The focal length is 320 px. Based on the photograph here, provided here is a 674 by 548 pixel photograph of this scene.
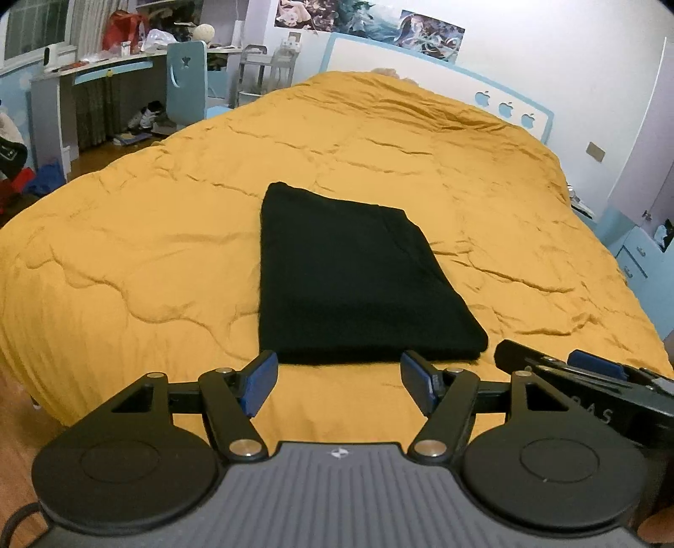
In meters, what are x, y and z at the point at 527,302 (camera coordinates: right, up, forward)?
(0.384, -0.040, 0.568)

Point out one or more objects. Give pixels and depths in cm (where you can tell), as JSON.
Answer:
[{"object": "black garment", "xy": [354, 282], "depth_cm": 43.4}, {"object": "blue nightstand", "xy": [632, 249]}, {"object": "mustard-yellow quilt", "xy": [147, 235], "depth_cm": 41.6}]

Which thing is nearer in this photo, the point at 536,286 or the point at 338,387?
the point at 338,387

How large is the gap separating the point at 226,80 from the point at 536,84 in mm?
2098

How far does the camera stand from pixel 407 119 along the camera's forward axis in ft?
4.903

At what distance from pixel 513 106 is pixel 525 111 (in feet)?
0.310

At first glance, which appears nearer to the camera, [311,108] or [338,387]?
[338,387]

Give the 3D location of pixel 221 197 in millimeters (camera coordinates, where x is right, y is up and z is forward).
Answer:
(-227, 163, 558)

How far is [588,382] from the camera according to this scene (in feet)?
0.398

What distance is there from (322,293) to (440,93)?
1.996 meters

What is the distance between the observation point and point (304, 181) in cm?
69.0

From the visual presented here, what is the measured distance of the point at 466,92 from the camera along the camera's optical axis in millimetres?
1710

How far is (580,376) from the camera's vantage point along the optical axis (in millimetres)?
128

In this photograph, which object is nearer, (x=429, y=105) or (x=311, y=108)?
(x=311, y=108)

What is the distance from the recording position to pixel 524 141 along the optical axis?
1.570 metres

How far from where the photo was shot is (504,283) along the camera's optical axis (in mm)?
603

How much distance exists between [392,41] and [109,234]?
6.916ft

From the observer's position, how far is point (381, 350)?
36.2 centimetres
